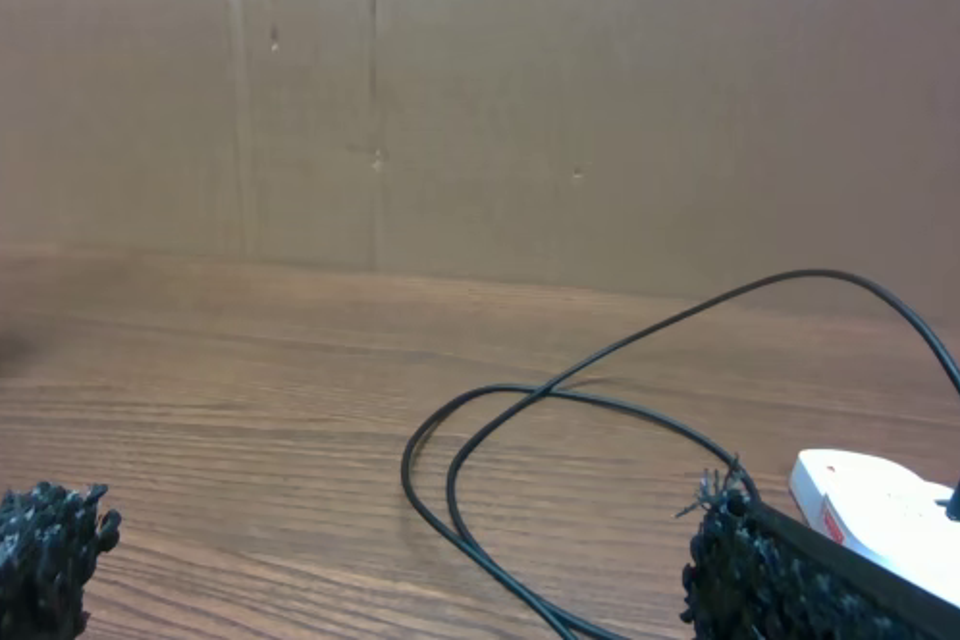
the white adapter located at (866, 502) left or right of hand:
right
the white adapter located at (866, 502) camera depth (inches):
11
